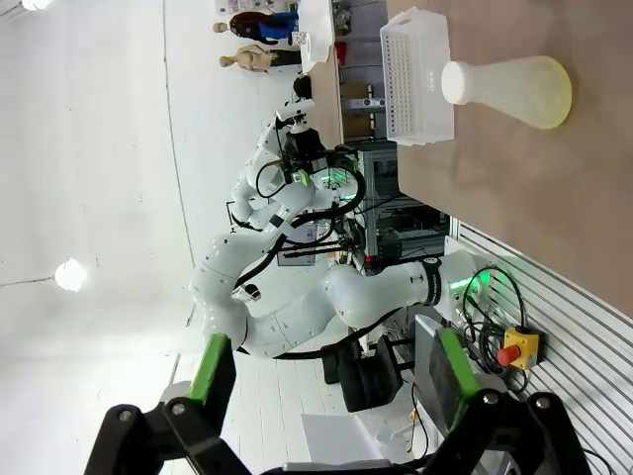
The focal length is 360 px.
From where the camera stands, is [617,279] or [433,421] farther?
[433,421]

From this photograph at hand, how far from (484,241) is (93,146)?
4.15 meters

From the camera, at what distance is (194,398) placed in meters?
0.10

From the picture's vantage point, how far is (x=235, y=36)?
3519mm

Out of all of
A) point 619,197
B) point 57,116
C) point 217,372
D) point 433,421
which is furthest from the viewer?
point 57,116

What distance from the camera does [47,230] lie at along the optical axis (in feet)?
11.76

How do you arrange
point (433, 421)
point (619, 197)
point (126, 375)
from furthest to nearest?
point (126, 375), point (433, 421), point (619, 197)

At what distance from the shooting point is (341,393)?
9.050 ft

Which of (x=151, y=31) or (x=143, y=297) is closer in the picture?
(x=151, y=31)

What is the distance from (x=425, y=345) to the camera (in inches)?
44.40

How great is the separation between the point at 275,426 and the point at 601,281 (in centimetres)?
258.2

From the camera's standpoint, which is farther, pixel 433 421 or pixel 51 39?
pixel 51 39

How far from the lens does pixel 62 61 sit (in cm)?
308.1

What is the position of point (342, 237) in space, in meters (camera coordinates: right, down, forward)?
(0.176, -0.022, 2.460)

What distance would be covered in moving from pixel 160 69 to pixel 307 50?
212.8 cm

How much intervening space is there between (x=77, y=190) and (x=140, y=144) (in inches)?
38.75

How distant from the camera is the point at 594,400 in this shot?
0.47 m

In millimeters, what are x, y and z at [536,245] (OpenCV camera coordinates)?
(337, 7, 479)

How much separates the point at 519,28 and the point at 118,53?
4235 mm

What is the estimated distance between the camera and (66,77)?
3155mm

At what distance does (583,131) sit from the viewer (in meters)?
0.35

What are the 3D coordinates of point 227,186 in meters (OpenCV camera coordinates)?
(-1.029, -0.631, 4.019)

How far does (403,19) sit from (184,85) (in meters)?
3.57
